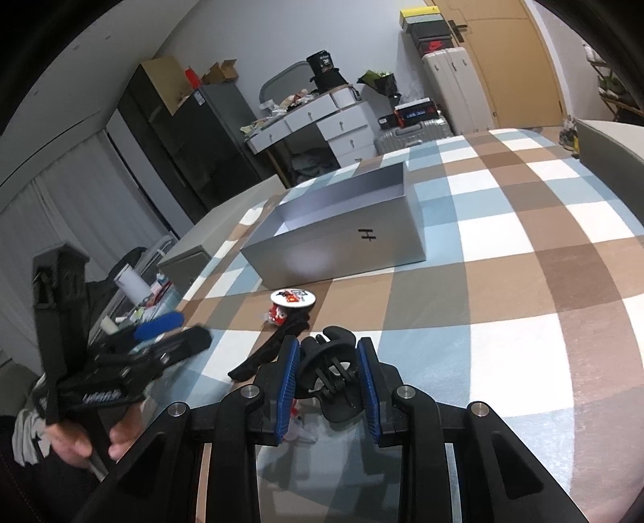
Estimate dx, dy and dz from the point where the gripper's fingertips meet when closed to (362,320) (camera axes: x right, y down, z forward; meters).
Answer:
(0.024, -0.005, 0.063)

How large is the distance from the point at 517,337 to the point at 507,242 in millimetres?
95

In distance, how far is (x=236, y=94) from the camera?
5.704 feet

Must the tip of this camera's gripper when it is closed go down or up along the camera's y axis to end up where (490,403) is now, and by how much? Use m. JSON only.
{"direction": "down", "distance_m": 0.030}

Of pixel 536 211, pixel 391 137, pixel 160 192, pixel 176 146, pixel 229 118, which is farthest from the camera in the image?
pixel 160 192

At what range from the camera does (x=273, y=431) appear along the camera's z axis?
6.3cm

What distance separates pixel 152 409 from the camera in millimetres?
222

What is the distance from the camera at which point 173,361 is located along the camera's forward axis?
4.98 inches

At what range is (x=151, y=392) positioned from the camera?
251mm

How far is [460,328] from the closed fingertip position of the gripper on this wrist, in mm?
86

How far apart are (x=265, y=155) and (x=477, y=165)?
2080 millimetres

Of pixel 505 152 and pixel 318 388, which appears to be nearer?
pixel 318 388

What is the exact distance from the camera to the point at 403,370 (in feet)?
0.473

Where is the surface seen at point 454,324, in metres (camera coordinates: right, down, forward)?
(0.083, 0.030, 0.148)

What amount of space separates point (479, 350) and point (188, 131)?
2.560 meters

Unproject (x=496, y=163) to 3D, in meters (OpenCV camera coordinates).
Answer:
(0.241, -0.168, 0.271)

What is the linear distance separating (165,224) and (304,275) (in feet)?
11.179

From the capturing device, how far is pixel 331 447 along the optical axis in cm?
12.5

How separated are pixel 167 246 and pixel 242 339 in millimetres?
1775

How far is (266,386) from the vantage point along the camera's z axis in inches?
3.18

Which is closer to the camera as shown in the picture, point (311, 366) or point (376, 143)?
point (311, 366)

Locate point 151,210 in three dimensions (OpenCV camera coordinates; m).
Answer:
(-2.385, -0.936, 2.616)

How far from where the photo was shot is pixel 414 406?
6.9cm

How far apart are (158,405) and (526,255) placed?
0.412 metres

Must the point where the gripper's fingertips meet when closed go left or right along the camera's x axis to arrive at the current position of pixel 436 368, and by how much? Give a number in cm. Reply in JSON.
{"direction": "right", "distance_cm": 6.4}

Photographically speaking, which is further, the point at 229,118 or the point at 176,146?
the point at 176,146

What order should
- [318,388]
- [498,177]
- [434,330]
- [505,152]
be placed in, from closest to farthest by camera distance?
[318,388] < [434,330] < [498,177] < [505,152]
